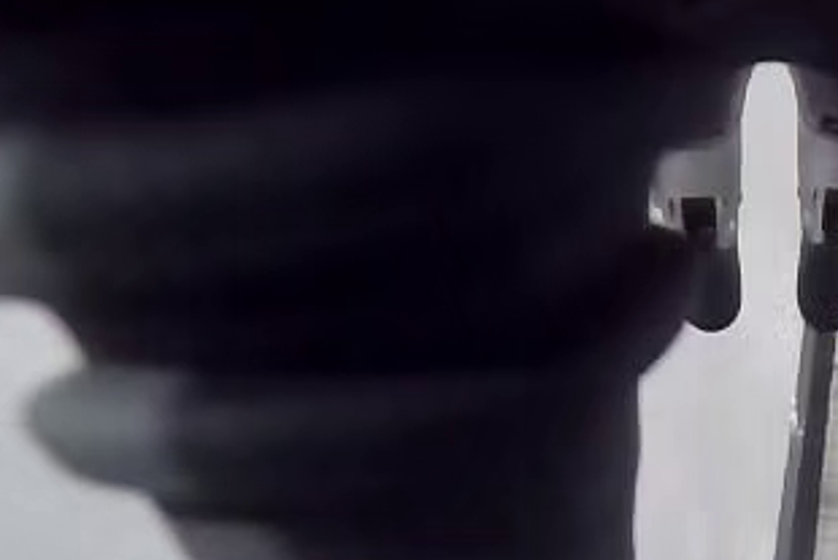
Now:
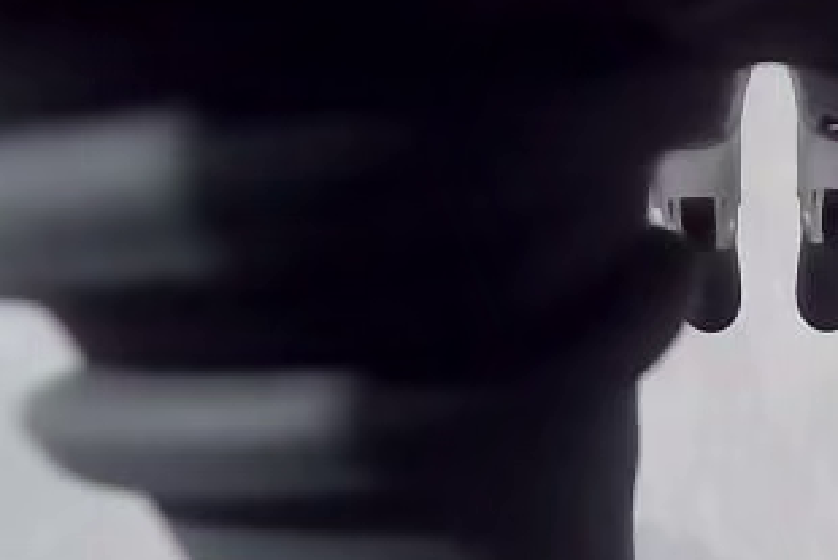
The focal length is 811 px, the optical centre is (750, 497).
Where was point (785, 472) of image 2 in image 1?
hidden
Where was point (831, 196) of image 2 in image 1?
on the gripper
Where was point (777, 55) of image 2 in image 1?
on the gripper
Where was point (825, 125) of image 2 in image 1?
on the gripper
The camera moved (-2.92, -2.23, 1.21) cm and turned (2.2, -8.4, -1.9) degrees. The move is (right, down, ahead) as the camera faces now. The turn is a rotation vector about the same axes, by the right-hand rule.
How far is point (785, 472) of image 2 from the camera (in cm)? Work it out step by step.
In image 1: hidden, so can't triangulate
Depth by eye ≈ 43.8 cm
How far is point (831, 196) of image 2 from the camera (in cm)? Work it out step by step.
In image 1: it moves with the camera, so can't triangulate
Depth by eye ≈ 15.7 cm
